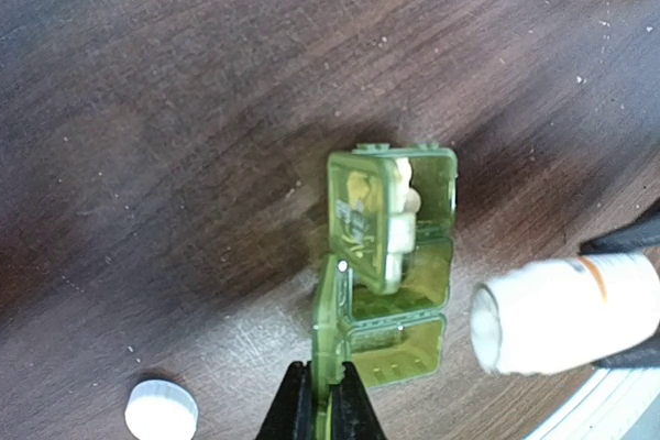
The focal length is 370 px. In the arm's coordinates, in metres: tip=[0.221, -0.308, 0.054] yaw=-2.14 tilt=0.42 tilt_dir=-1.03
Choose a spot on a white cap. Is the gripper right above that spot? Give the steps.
White cap: pixel (162, 411)
Spot straight below the gripper: (298, 316)
Error right in the image: about -0.056 m
Error up in the image: about -0.036 m
Image right, in the arm's axes = (cos(yaw), sin(yaw)) = (cos(-2.14), sin(-2.14)) = (-0.539, -0.842)
Image up, in the arm's axes = (-sin(yaw), cos(yaw)) = (0.842, -0.539)
Move = error right * image right + error up * image up = -0.056 * (-0.539, -0.842) + (-0.036) * (0.842, -0.539) = (0.000, 0.067) m
Goal = tip + move = (0.221, -0.308) + (0.000, 0.067) = (0.221, -0.241) m
Length of the move = sqrt(0.000^2 + 0.067^2) = 0.067 m
Lined up (within 0.02 m)? 0.067 >= 0.02, so no
